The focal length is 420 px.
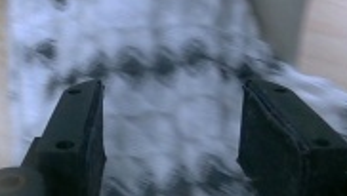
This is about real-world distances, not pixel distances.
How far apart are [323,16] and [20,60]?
122mm

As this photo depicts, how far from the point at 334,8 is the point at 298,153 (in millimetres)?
122

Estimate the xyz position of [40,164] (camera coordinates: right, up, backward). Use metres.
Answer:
(-0.023, -0.012, -0.071)

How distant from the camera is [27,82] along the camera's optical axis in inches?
5.39

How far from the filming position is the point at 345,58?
166 millimetres

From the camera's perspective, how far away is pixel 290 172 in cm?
7.8

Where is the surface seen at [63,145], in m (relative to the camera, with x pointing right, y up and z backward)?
(-0.020, -0.009, -0.074)

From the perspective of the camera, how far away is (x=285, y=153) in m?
0.080

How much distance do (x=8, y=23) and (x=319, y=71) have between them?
4.78 inches

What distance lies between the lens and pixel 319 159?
73mm

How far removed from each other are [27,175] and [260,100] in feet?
0.171

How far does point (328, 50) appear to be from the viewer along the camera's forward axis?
0.547 feet

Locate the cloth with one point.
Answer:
[153, 40]

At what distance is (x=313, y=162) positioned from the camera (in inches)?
2.88

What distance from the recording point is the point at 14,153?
0.132m
